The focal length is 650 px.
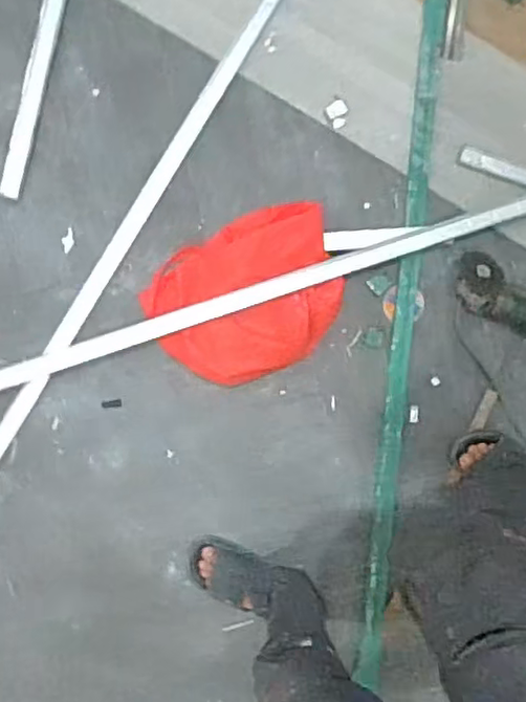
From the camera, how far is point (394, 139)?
1.429 meters

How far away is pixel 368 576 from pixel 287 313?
59.7 cm

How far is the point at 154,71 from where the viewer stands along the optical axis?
1377 millimetres

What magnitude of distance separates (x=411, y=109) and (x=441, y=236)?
0.894 feet

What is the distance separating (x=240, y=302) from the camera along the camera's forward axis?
135.0 cm

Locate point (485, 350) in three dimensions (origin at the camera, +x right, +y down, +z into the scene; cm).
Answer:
(46.6, 0.5, 144.1)

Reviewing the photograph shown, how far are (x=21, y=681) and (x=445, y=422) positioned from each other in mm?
1148

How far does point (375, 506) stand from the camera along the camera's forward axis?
55.88 inches

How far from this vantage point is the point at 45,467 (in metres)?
1.382

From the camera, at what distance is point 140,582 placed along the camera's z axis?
1.422 meters

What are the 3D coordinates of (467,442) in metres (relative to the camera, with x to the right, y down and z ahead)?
(0.426, 0.199, 1.409)

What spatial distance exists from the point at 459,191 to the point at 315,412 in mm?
548

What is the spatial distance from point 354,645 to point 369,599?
0.104m

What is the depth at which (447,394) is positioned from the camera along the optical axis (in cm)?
144.5

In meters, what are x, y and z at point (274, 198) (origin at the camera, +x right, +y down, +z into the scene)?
(0.017, -0.317, 1.411)

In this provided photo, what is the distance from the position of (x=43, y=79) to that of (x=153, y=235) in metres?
0.395

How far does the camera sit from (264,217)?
138.6 cm

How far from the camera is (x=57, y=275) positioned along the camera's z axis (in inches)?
55.27
